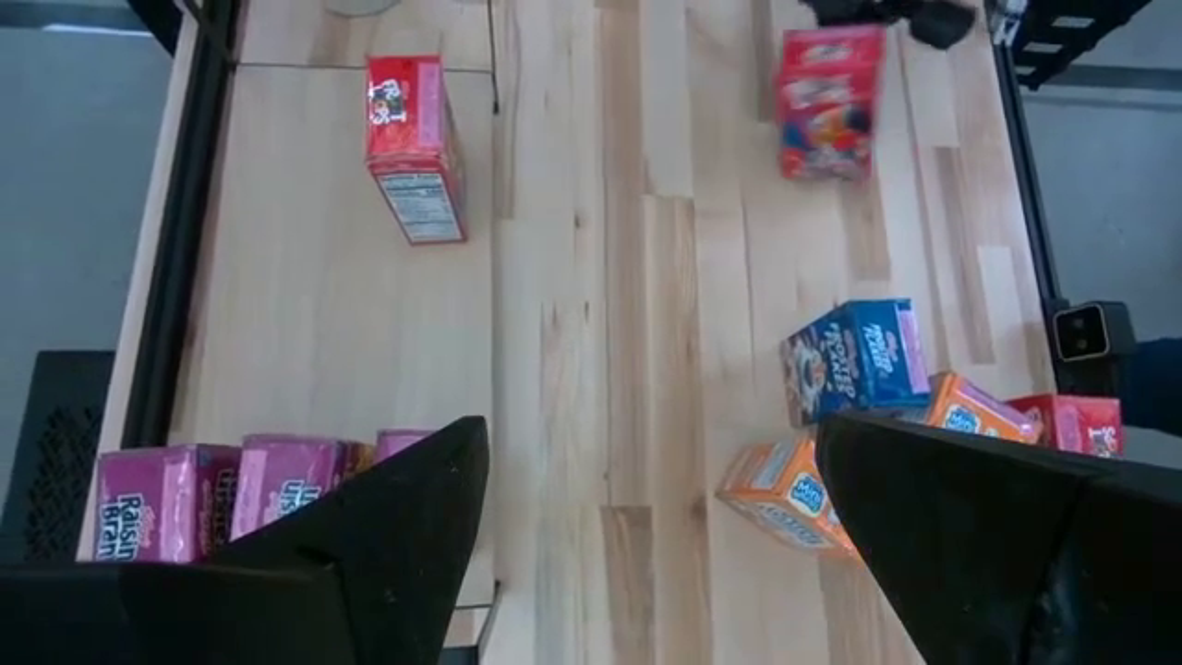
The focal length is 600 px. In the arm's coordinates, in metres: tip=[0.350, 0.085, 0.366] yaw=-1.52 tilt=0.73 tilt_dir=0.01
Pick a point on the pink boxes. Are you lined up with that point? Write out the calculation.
Pink boxes: at (242, 499)
Where the gripper would land, going straight down: (593, 544)
Error right in the image ≈ -0.173 m
Error up in the image ≈ 0.011 m
Image right, in the arm's axes = (cos(yaw), sin(yaw)) = (cos(-1.52), sin(-1.52)) = (0.051, -0.999)
Image up, in the arm's axes = (-sin(yaw), cos(yaw)) = (0.999, 0.051)
Move = error right · image right + error up · image up = -0.173 · (0.051, -0.999) + 0.011 · (0.999, 0.051) = (0.002, 0.173) m
Goal = tip + move = (0.350, 0.085) + (0.002, 0.173) = (0.352, 0.258) m
Length of the move = √(0.002² + 0.173²) = 0.173 m
Lined up (within 0.02 m)? 0.173 ≥ 0.02, so no
